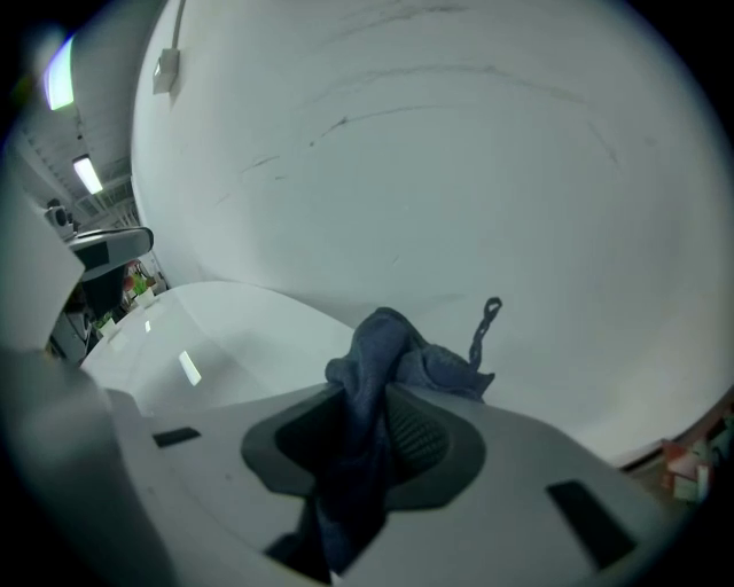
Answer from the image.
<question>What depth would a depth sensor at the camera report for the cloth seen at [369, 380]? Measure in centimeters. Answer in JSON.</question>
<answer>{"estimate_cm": 9.5}</answer>
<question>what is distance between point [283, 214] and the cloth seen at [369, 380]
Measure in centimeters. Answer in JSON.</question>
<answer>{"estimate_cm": 18.4}</answer>
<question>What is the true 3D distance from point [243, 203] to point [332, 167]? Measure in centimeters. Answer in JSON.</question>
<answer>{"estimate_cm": 15.4}</answer>
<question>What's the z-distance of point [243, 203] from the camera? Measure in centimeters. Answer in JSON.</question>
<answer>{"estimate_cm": 18.7}</answer>
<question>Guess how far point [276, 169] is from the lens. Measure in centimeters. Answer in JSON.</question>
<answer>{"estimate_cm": 14.1}</answer>
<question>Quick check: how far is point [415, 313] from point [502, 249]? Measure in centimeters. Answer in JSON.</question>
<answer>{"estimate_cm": 9.4}</answer>
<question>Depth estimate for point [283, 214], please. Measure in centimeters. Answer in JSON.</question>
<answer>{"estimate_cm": 17.0}</answer>
